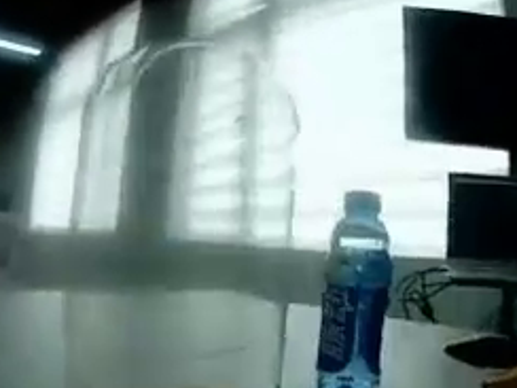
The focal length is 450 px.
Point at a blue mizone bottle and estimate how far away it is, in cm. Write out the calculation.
Pixel: (359, 278)
Opposite edges: (325, 290), (388, 298)
Span in the image = sqrt((388 - 325)^2 + (298 - 290)^2) = 64 px
Actual span: about 6.7 cm
Depth = focal length * actual span / span in the image = 450 * 6.7 / 64 = 47.1 cm
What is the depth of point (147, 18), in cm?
280.5
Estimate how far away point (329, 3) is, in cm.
178.2
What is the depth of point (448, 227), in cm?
110.6
